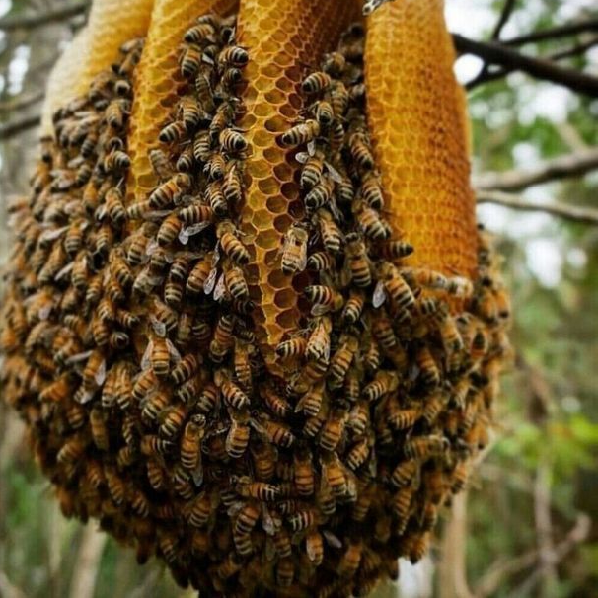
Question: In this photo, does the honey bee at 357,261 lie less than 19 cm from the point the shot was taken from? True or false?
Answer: false

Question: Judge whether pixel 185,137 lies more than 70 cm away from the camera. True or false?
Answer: false

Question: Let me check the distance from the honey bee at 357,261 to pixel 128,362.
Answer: 6.6 cm

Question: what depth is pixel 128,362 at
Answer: 31.0 cm

